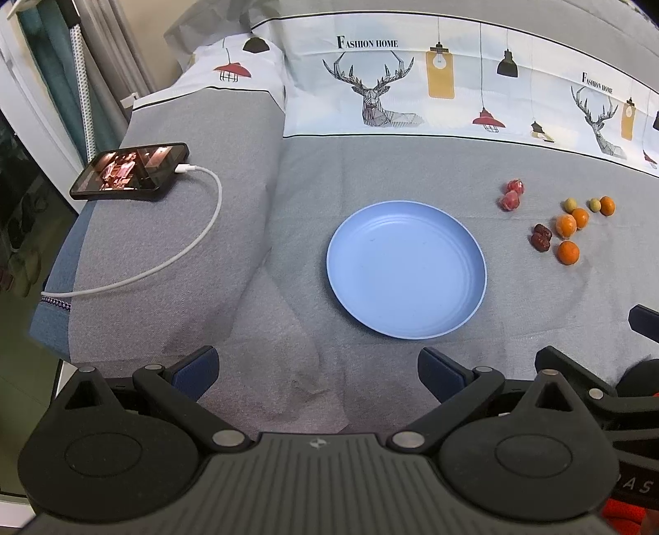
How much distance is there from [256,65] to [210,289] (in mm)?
434

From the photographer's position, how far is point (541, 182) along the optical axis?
42.8cm

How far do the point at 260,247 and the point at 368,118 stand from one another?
0.38 m

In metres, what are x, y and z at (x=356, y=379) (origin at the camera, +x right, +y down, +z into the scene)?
(0.036, 0.109, 0.308)

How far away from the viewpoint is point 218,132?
33.9 cm

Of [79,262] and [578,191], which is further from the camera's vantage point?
[578,191]

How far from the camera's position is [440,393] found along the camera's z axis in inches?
4.39

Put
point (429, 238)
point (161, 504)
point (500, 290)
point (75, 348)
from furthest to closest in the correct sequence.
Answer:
1. point (429, 238)
2. point (500, 290)
3. point (75, 348)
4. point (161, 504)

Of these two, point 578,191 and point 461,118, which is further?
point 461,118

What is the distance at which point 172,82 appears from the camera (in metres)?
0.75

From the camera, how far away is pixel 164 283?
23.2cm

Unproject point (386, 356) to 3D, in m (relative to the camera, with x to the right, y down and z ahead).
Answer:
(0.069, 0.087, 0.317)

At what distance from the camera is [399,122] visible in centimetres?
53.3

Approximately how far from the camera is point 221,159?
319mm

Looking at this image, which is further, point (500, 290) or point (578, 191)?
point (578, 191)

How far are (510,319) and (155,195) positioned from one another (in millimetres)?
415

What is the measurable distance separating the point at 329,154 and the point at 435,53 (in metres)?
0.34

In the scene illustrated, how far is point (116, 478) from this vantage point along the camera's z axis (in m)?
0.04

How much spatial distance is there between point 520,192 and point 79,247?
0.59 metres

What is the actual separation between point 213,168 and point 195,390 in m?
0.27

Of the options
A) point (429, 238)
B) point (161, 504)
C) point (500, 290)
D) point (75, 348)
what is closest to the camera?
point (161, 504)

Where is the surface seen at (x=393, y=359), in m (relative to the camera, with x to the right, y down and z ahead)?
(0.077, 0.091, 0.315)

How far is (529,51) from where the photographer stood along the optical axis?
0.42 m
